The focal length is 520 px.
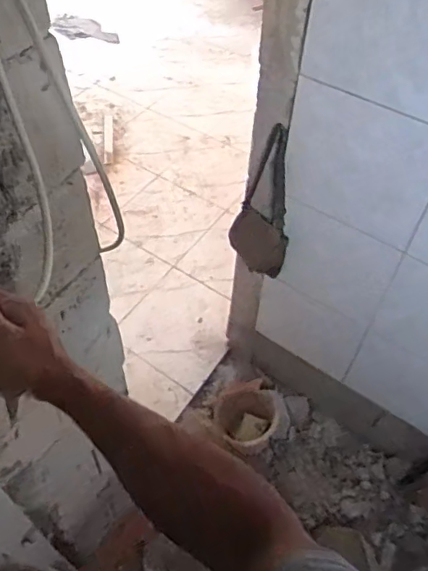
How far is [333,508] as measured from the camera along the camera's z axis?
2338mm

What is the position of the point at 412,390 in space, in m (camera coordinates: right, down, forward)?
(0.708, 0.365, 1.893)

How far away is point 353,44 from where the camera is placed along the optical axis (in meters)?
1.094

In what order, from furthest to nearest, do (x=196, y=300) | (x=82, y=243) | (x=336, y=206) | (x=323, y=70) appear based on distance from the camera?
(x=196, y=300)
(x=336, y=206)
(x=323, y=70)
(x=82, y=243)

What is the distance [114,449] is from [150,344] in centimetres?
207.2

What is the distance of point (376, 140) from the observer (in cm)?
125.8

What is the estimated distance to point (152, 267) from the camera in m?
2.737

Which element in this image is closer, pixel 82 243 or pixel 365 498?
pixel 82 243

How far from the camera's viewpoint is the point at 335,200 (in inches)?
56.89

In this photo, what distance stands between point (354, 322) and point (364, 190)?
0.588m

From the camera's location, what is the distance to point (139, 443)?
0.486 m

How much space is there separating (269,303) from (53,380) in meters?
1.685

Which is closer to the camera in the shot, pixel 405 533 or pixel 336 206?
pixel 336 206

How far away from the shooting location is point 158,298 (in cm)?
258.6

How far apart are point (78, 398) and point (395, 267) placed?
120.6 centimetres

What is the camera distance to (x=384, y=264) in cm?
151.1

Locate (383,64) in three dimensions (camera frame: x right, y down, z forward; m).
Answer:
(0.377, -0.492, 1.093)

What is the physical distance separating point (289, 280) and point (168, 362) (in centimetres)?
87.4

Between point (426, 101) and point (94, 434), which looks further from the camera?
point (426, 101)

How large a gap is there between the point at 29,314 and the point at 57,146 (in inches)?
9.96

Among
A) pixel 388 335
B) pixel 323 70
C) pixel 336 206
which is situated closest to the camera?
pixel 323 70

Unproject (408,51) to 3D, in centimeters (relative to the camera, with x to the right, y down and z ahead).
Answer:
(41.0, -49.5, 103.5)

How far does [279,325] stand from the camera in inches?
85.33
